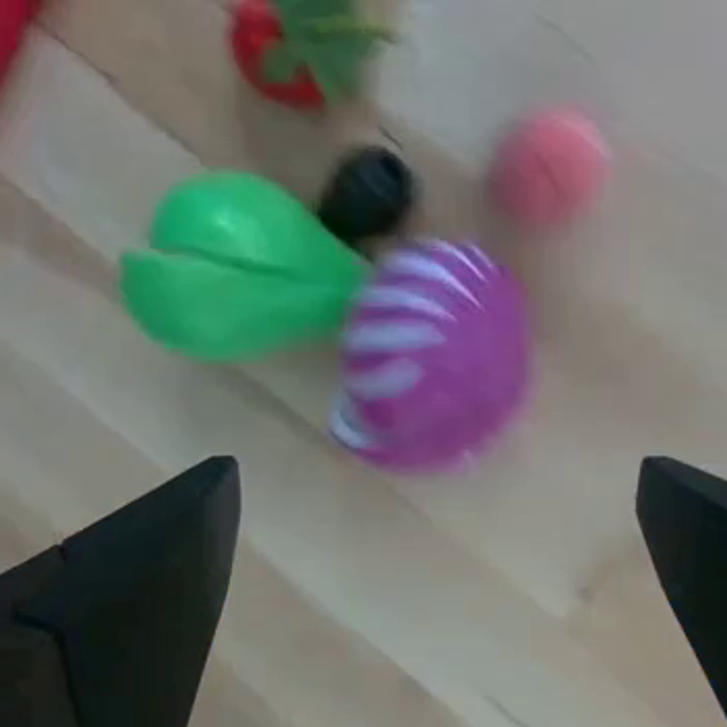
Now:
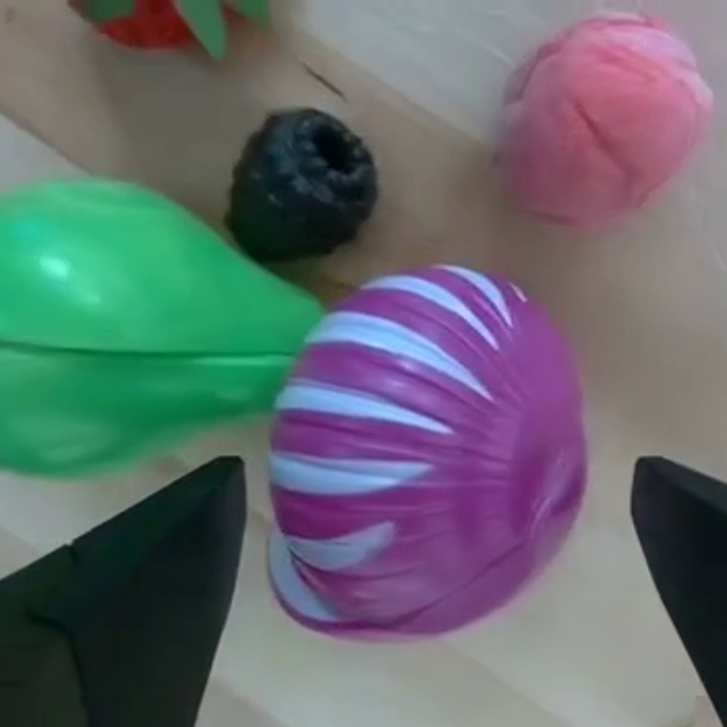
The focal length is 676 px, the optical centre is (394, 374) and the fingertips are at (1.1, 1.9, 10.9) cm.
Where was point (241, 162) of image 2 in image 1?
[335, 175]
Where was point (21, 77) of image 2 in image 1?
[189, 115]
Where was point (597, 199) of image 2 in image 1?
[544, 206]
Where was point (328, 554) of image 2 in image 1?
[375, 391]
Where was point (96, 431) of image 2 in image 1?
[232, 323]
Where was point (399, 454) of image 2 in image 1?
[421, 328]
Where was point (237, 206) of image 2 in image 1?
[327, 203]
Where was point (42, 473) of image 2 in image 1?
[193, 348]
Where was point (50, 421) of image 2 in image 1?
[209, 311]
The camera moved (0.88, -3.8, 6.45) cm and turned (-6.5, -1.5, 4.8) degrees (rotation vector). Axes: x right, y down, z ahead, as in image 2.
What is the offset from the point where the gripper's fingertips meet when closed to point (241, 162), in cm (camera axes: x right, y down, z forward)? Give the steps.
Match in image 1: (335, 175)
Lens distortion: small
Corrected for the turn = (335, 175) rotated by (6.5, 1.5, -4.8) degrees = (330, 94)
Disparity in x = 330 - 241 = 89 px
Pixels from centre = 330 - 394 = -64 px
Depth = (focal length * move right - pixels from centre * move ahead) / disparity = (676 * 0.88 - (-64) * 6.45) / 89 = (594.88 - (-412.8)) / 89 = 1007.68 / 89 = 11.3 cm
Right of the camera = (x - centre x) * depth / focal length = (241 - 394) * 11.3 / 676 = -2.6 cm
Down from the camera = (y - centre y) * depth / focal length = (162 - 374) * 11.3 / 676 = -3.5 cm
Offset = (right, down, depth) - fingertips = (-2.6, -3.5, 11.3) - (1.1, 1.9, 10.9) = (-3.7, -5.4, 0.4) cm
Between the fingers? no
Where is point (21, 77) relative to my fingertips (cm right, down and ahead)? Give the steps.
Match in image 1: (189, 115)
Lens distortion: small
Corrected for the turn = (189, 115) rotated by (6.5, 1.5, -4.8) degrees = (173, 44)
Disparity in x = 173 - 21 = 152 px
Pixels from centre = 173 - 394 = -221 px
Depth = (focal length * move right - pixels from centre * move ahead) / disparity = (676 * 0.88 - (-221) * 6.45) / 152 = (594.88 - (-1425.45)) / 152 = 2020.33 / 152 = 13.3 cm
Right of the camera = (x - centre x) * depth / focal length = (21 - 394) * 13.3 / 676 = -7.3 cm
Down from the camera = (y - centre y) * depth / focal length = (77 - 374) * 13.3 / 676 = -5.8 cm
Offset = (right, down, depth) - fingertips = (-7.3, -5.8, 13.3) - (1.1, 1.9, 10.9) = (-8.4, -7.7, 2.4) cm
Between the fingers? no
